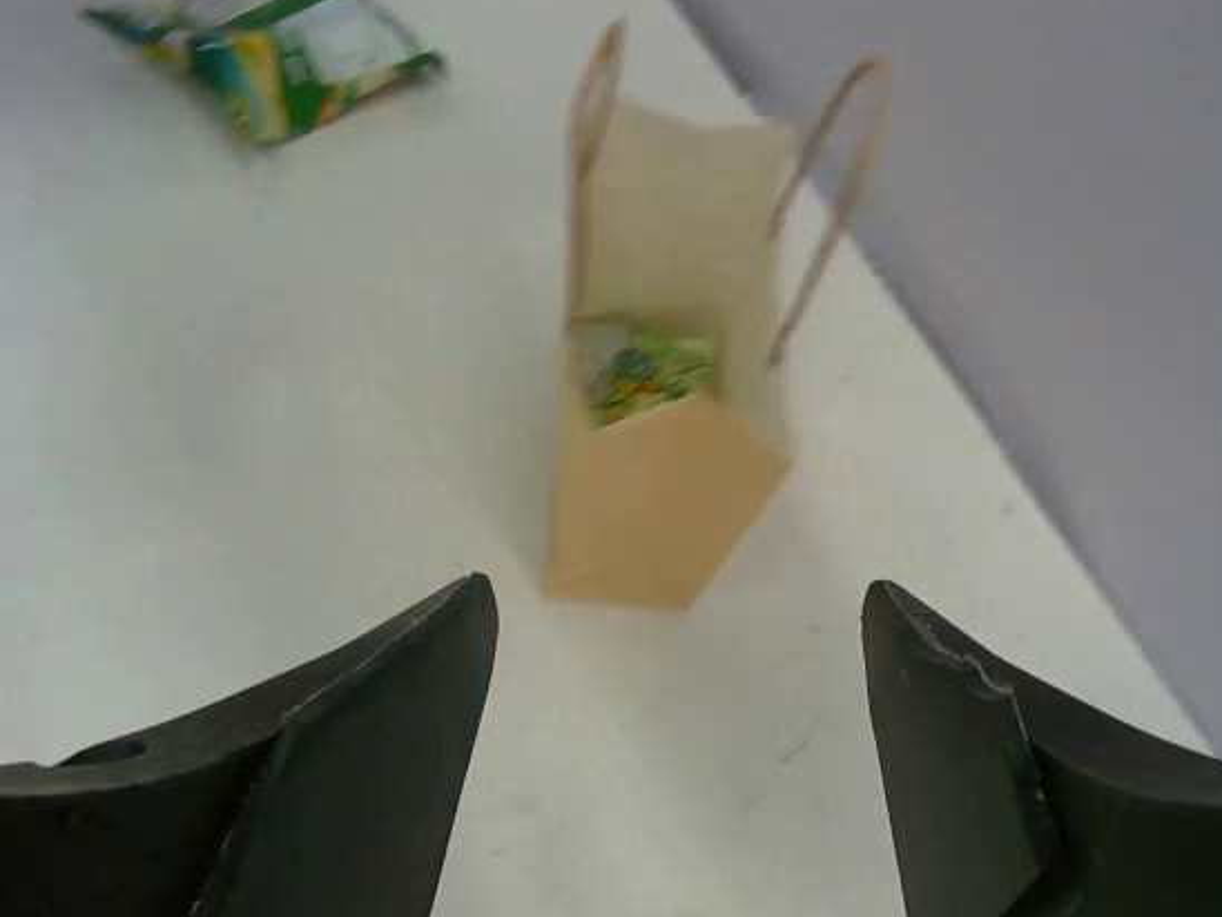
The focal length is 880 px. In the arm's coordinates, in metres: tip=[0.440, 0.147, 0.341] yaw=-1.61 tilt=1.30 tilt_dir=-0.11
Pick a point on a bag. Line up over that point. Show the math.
Bag: pixel (681, 201)
Going straight down, the gripper lands at: (536, 783)
Gap right in the picture ~ 0.027 m
Gap up in the picture ~ 0.220 m
Picture right, in the arm's axes = (cos(yaw), sin(yaw)) = (cos(-1.61), sin(-1.61)) = (-0.039, -0.999)
Picture up, in the arm's axes = (-sin(yaw), cos(yaw)) = (0.999, -0.039)
Move = gap right * picture right + gap up * picture up = 0.027 * (-0.039, -0.999) + 0.220 * (0.999, -0.039) = (0.219, -0.036) m
Goal = tip + move = (0.440, 0.147) + (0.219, -0.036) = (0.659, 0.111) m
Length of the move = sqrt(0.219**2 + (-0.036)**2) = 0.222 m
Lined up already (within 0.02 m)? 0.222 >= 0.02, so no
